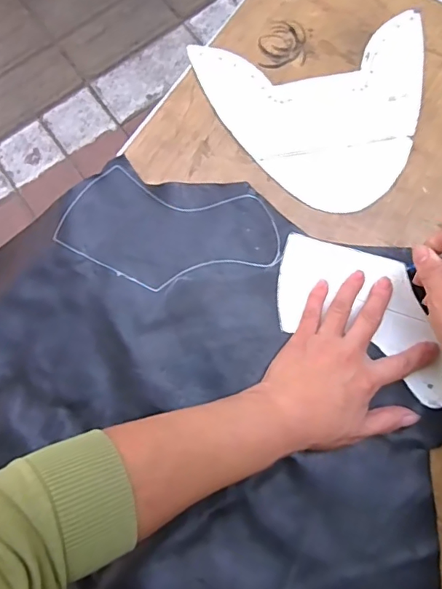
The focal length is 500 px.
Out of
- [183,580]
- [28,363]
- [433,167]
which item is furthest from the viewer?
[433,167]

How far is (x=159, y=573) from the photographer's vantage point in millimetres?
371

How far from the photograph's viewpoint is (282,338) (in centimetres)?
42.3

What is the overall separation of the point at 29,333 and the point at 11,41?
98.5 cm

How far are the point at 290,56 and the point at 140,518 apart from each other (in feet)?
1.412

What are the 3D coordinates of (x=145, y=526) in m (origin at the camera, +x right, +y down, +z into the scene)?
(-0.045, 0.137, 0.300)

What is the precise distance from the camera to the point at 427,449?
0.407m

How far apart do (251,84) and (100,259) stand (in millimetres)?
226

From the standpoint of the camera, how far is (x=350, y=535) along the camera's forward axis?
39.4cm

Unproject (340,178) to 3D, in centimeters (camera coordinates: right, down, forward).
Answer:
(11.0, -10.7, 46.2)

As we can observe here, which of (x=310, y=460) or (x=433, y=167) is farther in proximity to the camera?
(x=433, y=167)

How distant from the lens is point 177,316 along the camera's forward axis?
428 millimetres

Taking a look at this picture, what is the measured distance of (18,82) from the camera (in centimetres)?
109.4

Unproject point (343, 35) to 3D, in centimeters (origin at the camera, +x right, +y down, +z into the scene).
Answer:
(12.2, -25.8, 49.5)

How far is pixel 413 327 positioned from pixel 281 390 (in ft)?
0.454

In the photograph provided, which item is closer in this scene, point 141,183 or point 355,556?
point 355,556

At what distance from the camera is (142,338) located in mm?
421

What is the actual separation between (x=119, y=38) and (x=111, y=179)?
82.2 centimetres

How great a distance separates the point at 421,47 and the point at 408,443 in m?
0.373

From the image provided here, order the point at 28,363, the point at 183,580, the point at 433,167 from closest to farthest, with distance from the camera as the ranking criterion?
the point at 183,580, the point at 28,363, the point at 433,167

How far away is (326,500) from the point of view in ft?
1.301

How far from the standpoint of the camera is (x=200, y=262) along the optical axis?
441mm
